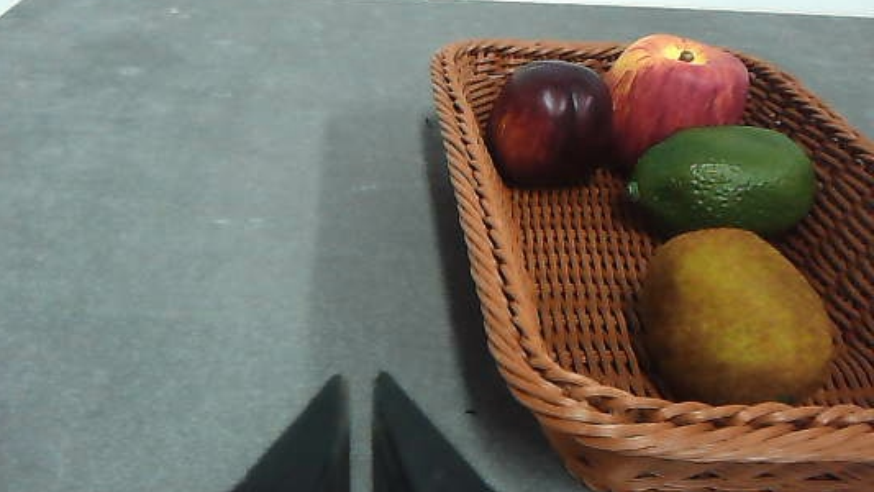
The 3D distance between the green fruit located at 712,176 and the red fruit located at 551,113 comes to three inches.
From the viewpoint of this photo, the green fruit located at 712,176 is thirteen inches away.
